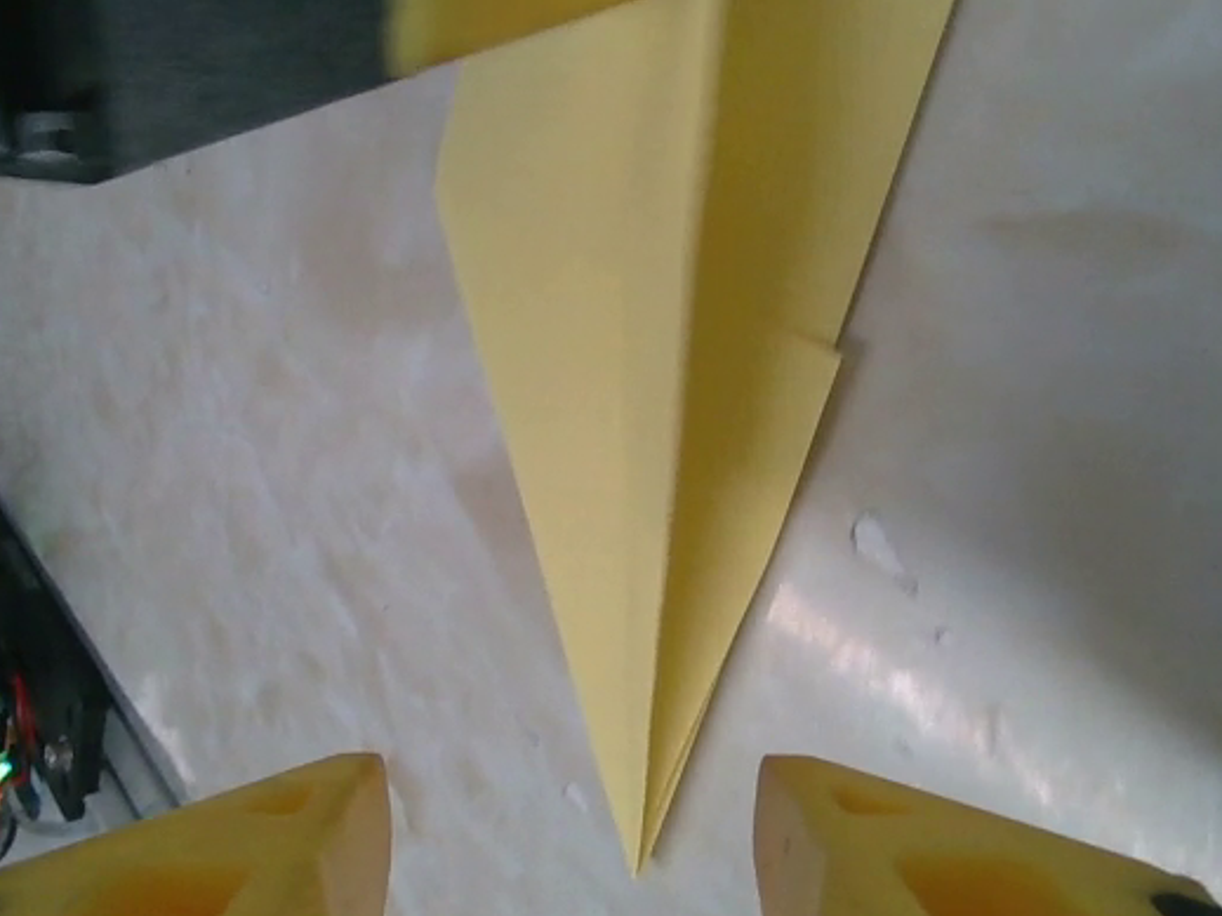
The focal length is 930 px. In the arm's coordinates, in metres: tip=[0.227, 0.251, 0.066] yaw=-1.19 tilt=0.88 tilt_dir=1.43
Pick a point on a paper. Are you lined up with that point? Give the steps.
Paper: pixel (665, 182)
Spot straight below the gripper: (852, 684)
Gap right in the picture ≈ -0.032 m
Gap up in the picture ≈ 0.075 m
Picture right, in the arm's axes = (cos(yaw), sin(yaw)) = (cos(-1.19), sin(-1.19)) = (0.372, -0.928)
Picture up, in the arm's axes = (-sin(yaw), cos(yaw)) = (0.928, 0.372)
Move = gap right × picture right + gap up × picture up = -0.032 × (0.372, -0.928) + 0.075 × (0.928, 0.372) = (0.058, 0.058) m
Goal = tip + move = (0.227, 0.251) + (0.058, 0.058) = (0.285, 0.309) m
Length of the move = √(0.058² + 0.058²) = 0.082 m
Lined up (within 0.02 m)? 0.082 ≥ 0.02, so no
